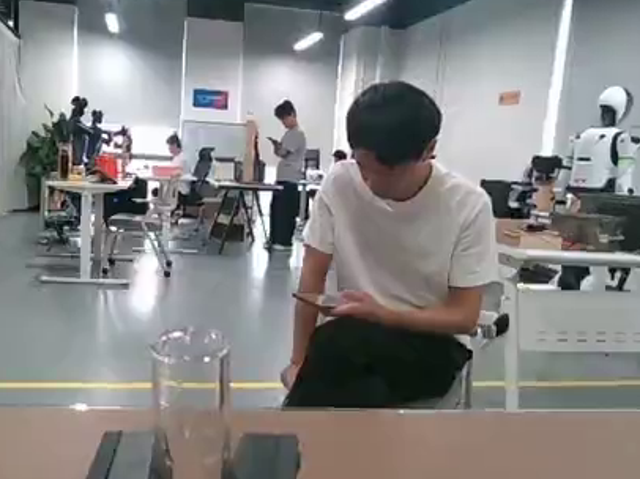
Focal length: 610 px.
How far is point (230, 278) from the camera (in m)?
4.958
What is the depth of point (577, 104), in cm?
507.6
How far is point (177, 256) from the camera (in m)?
5.720
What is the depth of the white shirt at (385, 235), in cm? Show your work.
Real span: about 45.8 cm
Edge pixels: (305, 232), (494, 240)
Apparent span = sqrt((494 - 305)^2 + (240 - 232)^2) = 189 px
Depth = focal length * real span / apparent span = 610 * 45.8 / 189 = 147.8 cm
